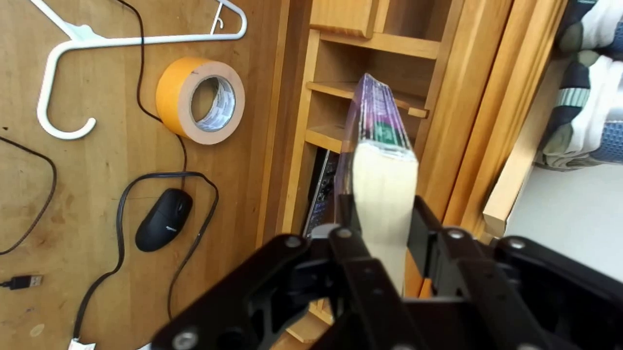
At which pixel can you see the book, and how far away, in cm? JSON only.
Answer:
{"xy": [384, 189], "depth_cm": 15.8}

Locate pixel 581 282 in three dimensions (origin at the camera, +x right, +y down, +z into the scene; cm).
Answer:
(7.5, 3.0, 10.0)

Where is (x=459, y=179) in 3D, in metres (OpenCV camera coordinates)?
(0.148, 0.003, 0.364)

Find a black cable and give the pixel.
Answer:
[119,229]

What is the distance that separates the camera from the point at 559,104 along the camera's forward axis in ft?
0.920

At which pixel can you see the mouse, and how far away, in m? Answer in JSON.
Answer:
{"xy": [164, 219], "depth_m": 0.531}

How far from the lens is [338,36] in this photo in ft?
1.461

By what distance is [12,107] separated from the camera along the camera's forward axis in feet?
1.189

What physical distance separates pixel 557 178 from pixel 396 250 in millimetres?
485

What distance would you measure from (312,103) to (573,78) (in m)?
0.302

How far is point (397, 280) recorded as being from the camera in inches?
6.50

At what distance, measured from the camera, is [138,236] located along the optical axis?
530 millimetres

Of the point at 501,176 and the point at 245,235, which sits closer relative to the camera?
the point at 501,176

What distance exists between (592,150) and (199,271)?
0.612 m

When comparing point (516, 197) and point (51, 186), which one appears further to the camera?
point (51, 186)

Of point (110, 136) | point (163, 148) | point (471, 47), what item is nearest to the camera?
point (471, 47)

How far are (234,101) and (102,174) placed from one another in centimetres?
20.3

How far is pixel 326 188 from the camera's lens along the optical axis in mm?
558

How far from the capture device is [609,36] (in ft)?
0.902

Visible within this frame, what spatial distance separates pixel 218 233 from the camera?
0.672 m
